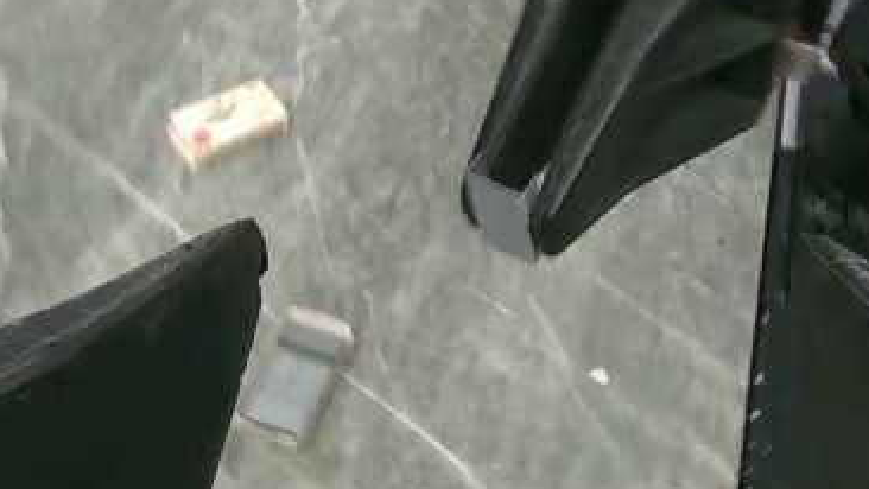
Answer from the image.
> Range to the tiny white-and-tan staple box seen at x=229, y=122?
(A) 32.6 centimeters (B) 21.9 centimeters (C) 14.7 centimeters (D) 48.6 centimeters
(D)
